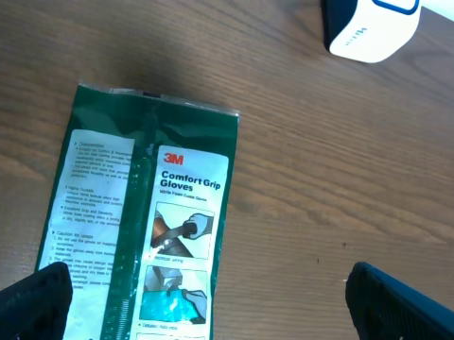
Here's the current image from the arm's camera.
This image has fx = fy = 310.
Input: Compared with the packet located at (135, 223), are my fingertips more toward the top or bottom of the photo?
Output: bottom
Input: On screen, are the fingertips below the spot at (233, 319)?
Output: no
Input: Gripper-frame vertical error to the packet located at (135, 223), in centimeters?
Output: down 6.5 centimeters
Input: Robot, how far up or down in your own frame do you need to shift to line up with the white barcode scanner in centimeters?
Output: up 6.9 centimeters
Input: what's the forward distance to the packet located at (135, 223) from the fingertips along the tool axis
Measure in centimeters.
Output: 11.9 centimeters
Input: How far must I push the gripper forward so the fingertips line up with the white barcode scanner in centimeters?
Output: 29.6 centimeters
